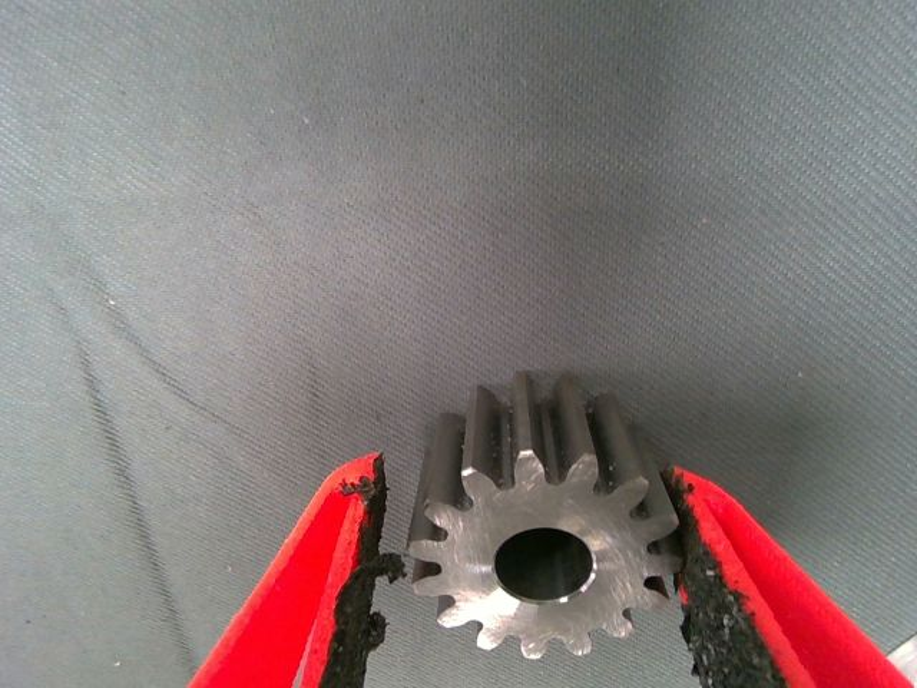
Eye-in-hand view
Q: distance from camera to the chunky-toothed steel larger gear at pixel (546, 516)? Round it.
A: Looks like 8 cm.
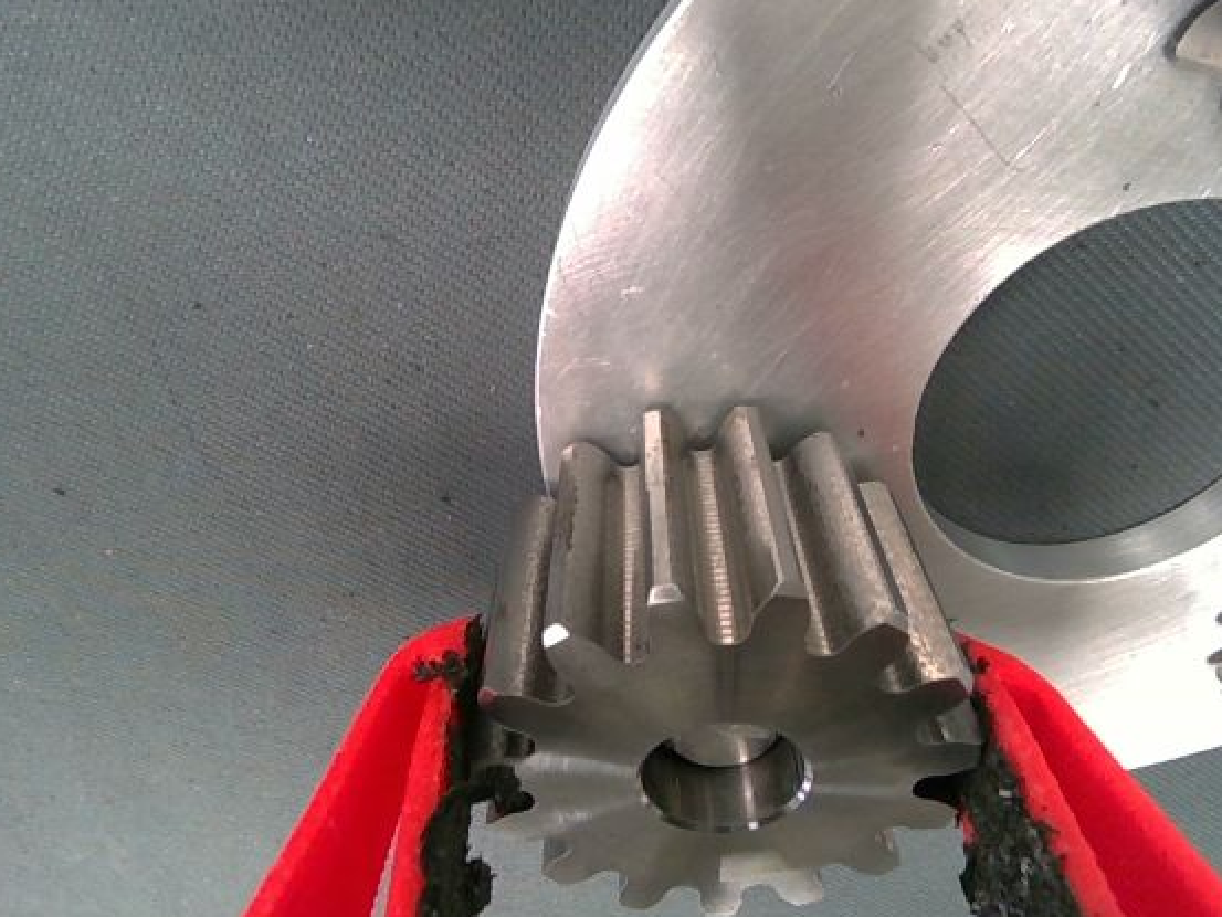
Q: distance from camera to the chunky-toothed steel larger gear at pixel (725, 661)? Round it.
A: Looks like 7 cm.
